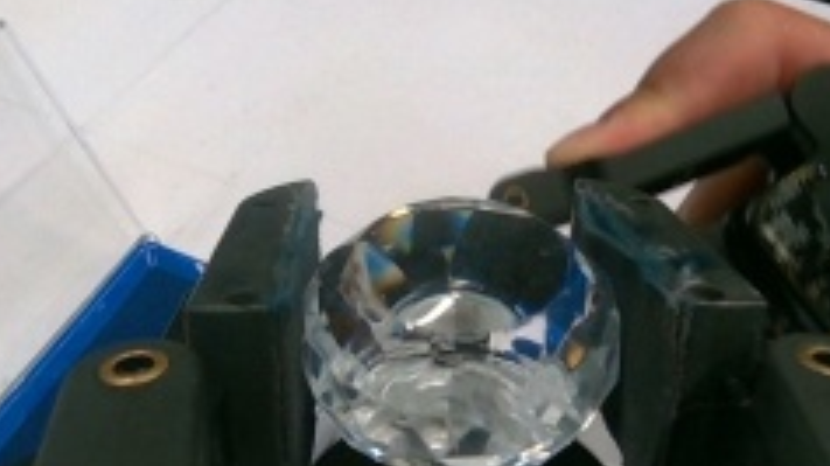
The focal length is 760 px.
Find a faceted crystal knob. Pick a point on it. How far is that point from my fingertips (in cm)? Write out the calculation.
Where the fingertips would meet: pixel (440, 262), depth ~ 10.8 cm
Faceted crystal knob: pixel (418, 334), depth ~ 9.2 cm
Forward = object depth - fingertip depth = 9.2 - 10.8 = -1.6 cm
Right of the fingertips ~ -0.3 cm
Down from the fingertips ~ 0.9 cm
Straight-line distance = sqrt(forward**2 + right**2 + down**2) = sqrt((-1.6)**2 + (-0.3)**2 + 0.9**2) = 1.9 cm
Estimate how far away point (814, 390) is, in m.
0.073
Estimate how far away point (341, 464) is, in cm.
13.2
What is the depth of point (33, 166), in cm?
23.5
